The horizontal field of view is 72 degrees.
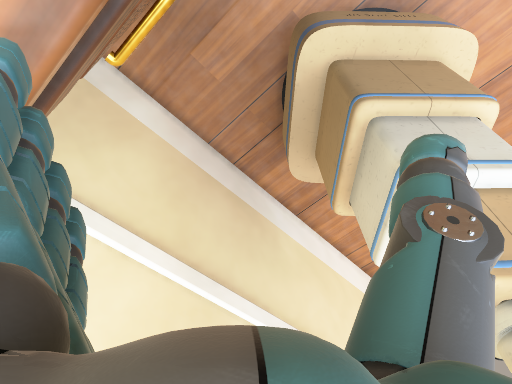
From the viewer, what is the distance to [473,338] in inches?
3.30

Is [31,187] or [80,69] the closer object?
[31,187]

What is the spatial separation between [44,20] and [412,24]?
92.8 cm

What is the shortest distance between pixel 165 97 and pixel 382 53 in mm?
700

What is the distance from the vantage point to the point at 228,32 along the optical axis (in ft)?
3.587

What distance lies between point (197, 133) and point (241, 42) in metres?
0.359

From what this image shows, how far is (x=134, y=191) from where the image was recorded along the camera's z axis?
86.2 cm

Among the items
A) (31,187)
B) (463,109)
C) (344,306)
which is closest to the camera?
(31,187)

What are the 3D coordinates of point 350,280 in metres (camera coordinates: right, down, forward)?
(0.431, 0.404, 1.619)

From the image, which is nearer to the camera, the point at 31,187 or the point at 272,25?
the point at 31,187

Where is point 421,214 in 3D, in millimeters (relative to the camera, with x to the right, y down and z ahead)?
(55, 7, 118)

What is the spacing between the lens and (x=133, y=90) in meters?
1.143

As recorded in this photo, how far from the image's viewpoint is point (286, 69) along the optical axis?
46.17 inches

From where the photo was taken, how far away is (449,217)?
0.376ft

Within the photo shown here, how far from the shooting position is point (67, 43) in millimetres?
301

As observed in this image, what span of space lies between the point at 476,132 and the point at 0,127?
2.693 feet

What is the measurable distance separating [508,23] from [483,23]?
0.267 feet

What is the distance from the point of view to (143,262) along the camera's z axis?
0.746 meters

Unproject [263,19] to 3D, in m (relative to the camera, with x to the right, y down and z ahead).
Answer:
(0.023, -0.523, 1.075)

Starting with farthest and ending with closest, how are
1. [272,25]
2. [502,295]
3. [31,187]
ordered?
[272,25] → [502,295] → [31,187]

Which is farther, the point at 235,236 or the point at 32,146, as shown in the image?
the point at 235,236

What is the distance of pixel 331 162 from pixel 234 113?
0.465 meters

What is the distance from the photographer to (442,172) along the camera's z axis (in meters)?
0.144
